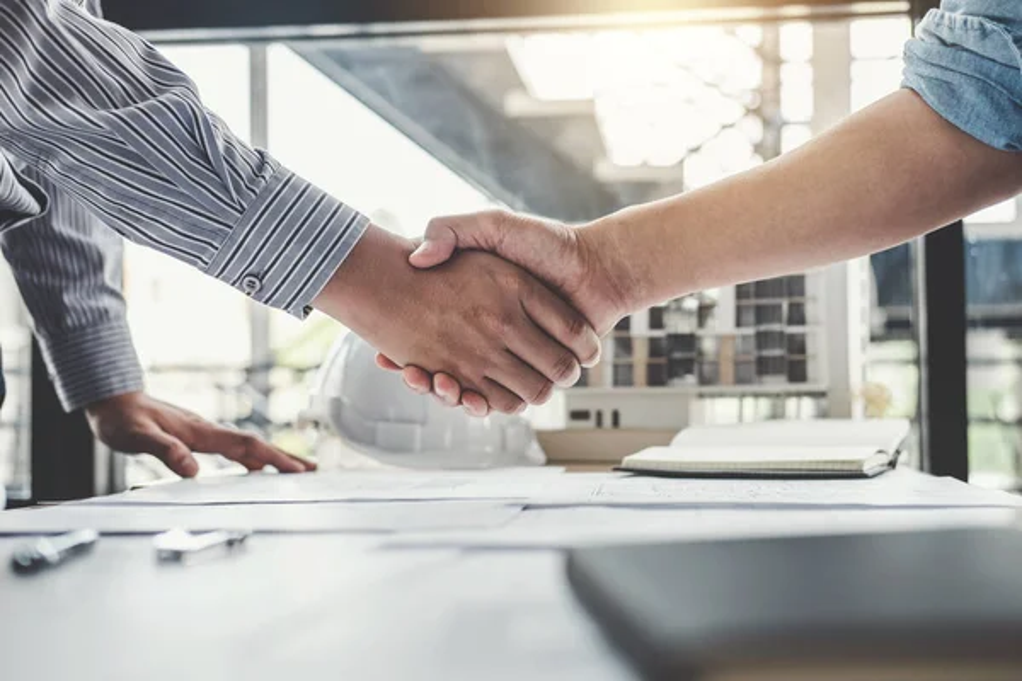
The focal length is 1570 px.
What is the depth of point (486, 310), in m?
1.378
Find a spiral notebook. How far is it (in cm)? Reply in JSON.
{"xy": [779, 450], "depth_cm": 136.0}
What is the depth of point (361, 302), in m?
1.310
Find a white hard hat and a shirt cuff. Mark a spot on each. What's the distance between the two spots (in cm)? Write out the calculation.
White hard hat: pixel (411, 417), depth ≈ 156.9 cm
Shirt cuff: pixel (288, 244), depth ≈ 125.6 cm
Offset across the image ≈ 17.3 cm
Depth offset = 156.9 − 125.6 = 31.3 cm
Straight-line distance = √(offset across the image² + depth offset²) = √(17.3² + 31.3²) = 35.8 cm
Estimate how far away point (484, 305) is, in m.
1.375
